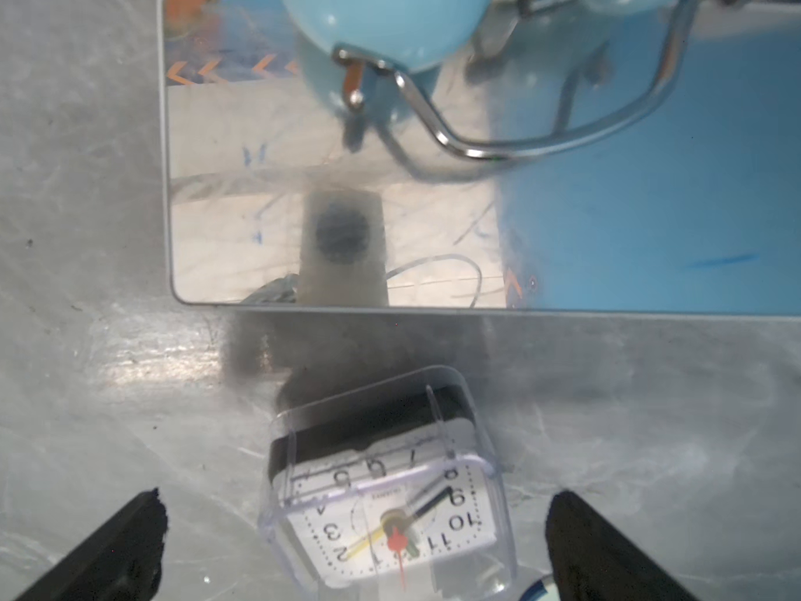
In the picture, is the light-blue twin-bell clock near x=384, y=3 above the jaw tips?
Yes.
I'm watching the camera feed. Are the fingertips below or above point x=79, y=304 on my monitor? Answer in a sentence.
The fingertips appear below point x=79, y=304 in the image.
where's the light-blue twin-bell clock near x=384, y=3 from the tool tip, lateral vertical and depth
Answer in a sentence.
It needs 0.1 inches to the right, 3.8 inches up and 0.0 inches back.
